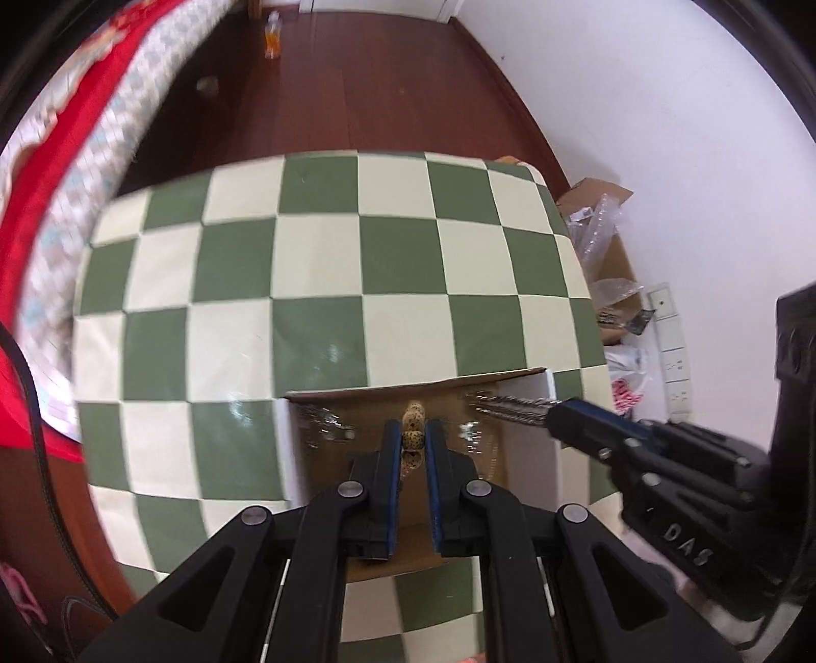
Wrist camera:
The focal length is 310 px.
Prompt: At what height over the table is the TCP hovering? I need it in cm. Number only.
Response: 11.4

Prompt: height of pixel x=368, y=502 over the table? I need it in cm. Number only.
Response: 16.0

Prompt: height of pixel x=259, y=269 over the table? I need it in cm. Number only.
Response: 0.0

